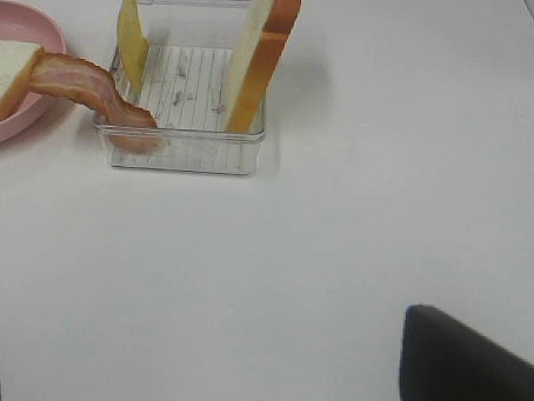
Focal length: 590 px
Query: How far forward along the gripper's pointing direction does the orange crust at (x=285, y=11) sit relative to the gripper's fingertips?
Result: 32.2 centimeters ahead.
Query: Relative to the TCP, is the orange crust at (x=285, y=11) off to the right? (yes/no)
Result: yes
